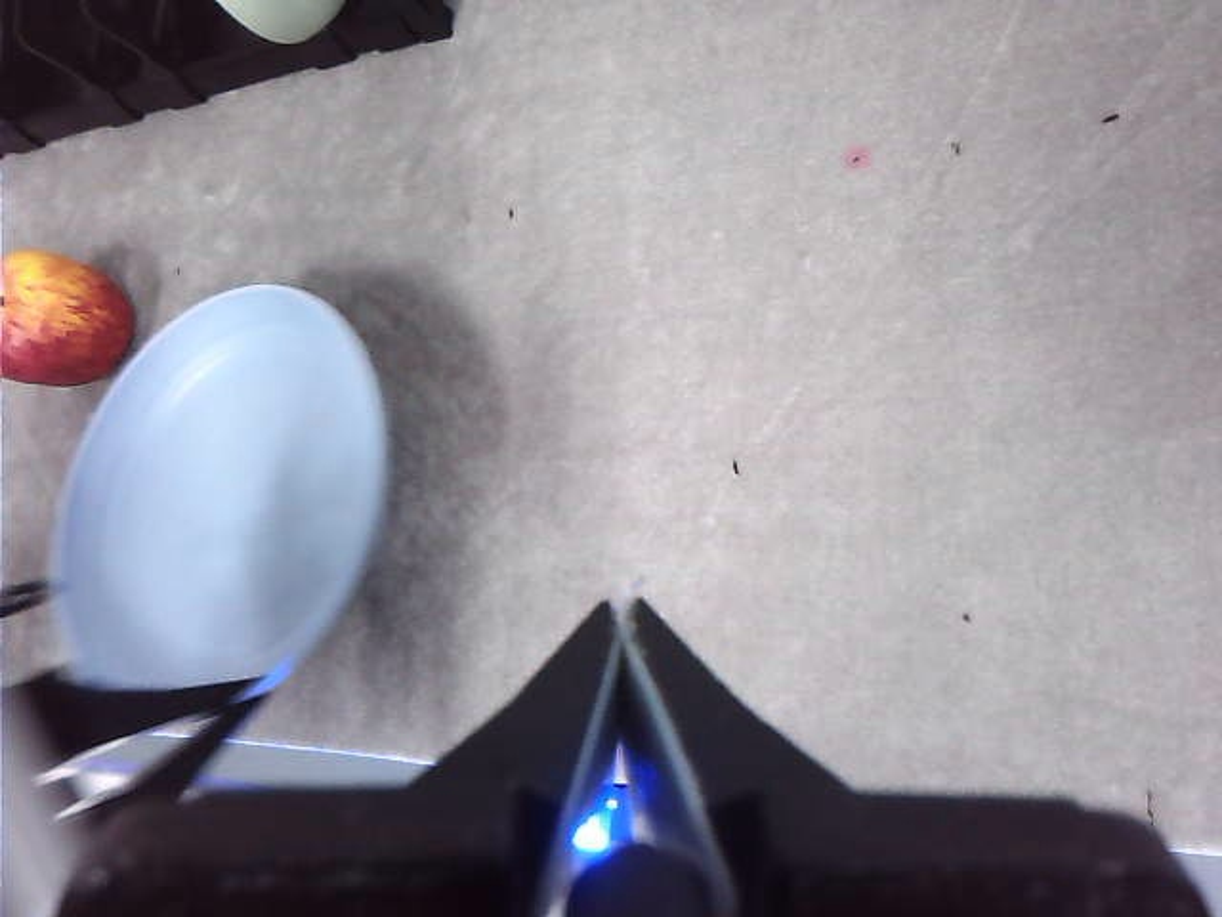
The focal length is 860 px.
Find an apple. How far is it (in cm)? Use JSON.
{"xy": [63, 314], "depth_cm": 45.5}
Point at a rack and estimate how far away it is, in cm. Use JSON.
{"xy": [115, 58], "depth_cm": 47.3}
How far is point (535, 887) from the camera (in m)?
0.066
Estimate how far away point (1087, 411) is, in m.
0.307
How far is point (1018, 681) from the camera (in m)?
0.308
